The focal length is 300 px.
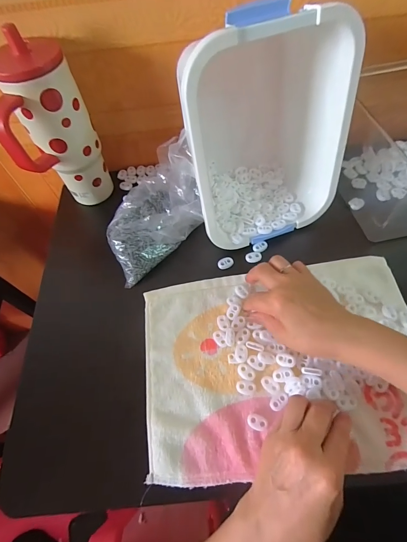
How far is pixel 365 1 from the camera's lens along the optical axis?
1.205ft

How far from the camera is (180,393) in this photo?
0.345 metres

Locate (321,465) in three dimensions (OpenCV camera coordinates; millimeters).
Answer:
(98, 161, 244)

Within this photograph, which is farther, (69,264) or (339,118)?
(69,264)

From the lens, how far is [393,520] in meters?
0.382

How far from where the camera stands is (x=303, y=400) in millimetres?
295

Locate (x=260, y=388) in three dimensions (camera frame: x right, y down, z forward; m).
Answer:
(0.065, 0.135, 0.340)

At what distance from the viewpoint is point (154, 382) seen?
35.1 cm

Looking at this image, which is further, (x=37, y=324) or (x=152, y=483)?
(x=37, y=324)

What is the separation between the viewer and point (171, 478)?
30.1 cm

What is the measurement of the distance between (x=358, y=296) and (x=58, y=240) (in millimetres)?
453

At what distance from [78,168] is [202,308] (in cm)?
27.8

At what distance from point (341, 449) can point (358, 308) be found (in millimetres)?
174

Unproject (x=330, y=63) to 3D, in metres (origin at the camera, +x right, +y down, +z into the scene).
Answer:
(0.141, -0.231, 0.327)

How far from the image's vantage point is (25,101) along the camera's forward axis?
34.6 cm

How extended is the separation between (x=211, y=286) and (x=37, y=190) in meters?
0.432

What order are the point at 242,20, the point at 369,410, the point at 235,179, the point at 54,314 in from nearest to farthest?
the point at 242,20
the point at 369,410
the point at 54,314
the point at 235,179

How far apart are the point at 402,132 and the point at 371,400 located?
0.562 metres

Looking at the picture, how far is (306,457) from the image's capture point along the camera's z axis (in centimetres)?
25.1

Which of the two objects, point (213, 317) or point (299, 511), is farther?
point (213, 317)

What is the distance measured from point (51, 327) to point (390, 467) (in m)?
0.441

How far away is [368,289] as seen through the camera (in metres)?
0.391

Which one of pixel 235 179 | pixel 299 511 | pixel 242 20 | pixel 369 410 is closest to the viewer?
pixel 299 511
